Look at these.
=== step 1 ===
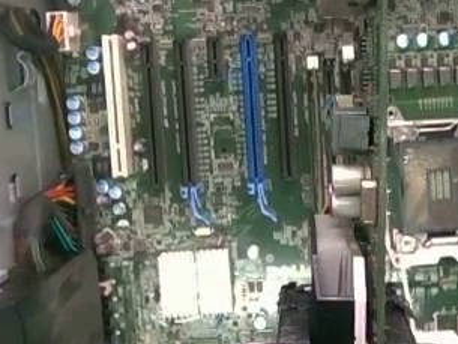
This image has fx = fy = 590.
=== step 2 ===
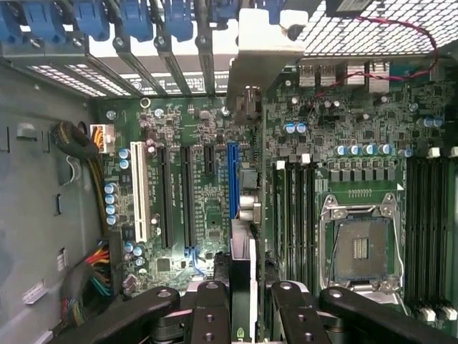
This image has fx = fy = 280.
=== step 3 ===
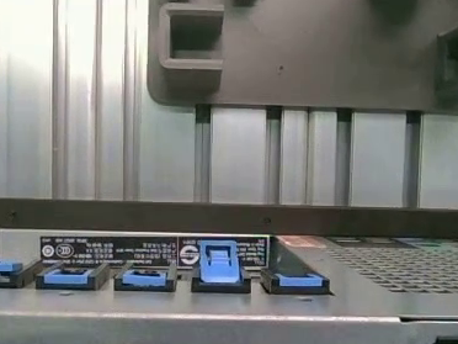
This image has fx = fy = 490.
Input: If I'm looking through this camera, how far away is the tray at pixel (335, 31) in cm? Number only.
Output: 27
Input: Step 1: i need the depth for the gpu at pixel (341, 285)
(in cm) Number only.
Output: 12
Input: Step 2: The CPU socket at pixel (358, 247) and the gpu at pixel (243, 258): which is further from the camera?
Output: CPU socket
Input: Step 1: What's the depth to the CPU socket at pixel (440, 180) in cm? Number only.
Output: 36
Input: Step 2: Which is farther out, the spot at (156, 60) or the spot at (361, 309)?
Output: spot at (156, 60)
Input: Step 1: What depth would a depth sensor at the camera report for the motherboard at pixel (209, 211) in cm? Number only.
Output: 38
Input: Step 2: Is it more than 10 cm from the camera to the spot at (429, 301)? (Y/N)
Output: Y
